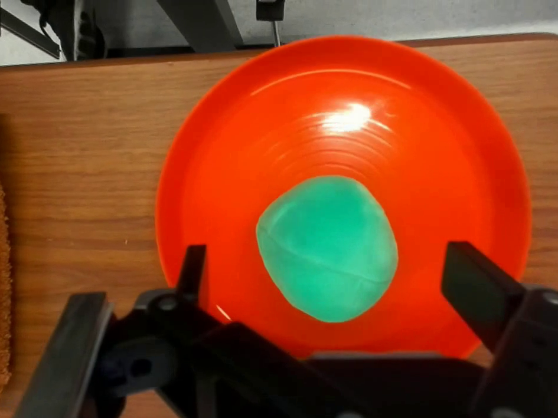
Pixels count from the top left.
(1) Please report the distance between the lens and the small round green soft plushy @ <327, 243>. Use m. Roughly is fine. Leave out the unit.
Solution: 0.18
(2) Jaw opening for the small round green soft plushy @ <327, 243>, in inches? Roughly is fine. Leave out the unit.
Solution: 2
